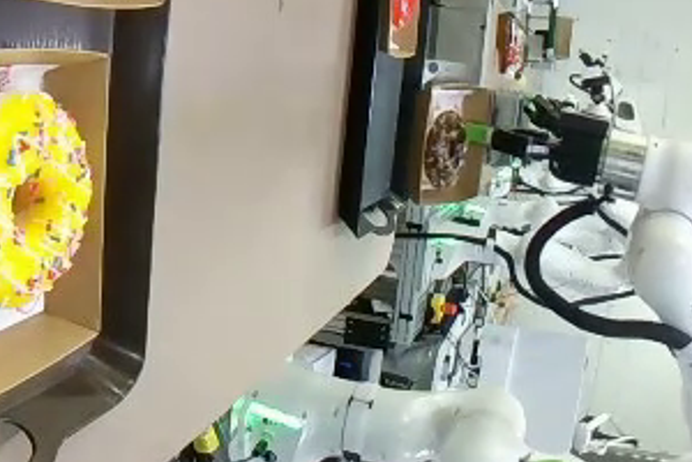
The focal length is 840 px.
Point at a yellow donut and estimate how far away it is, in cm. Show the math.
Position in the image: (10, 192)
Edges: (8, 95), (8, 306)
Size in pixels = 306 - 95 = 211 px
Real size ≈ 8.8 cm
Distance = focal length · real size / size in pixels = 840 · 8.8 / 211 = 35.0 cm
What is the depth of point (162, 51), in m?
0.46
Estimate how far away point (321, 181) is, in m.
0.87
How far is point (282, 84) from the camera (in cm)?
72.5
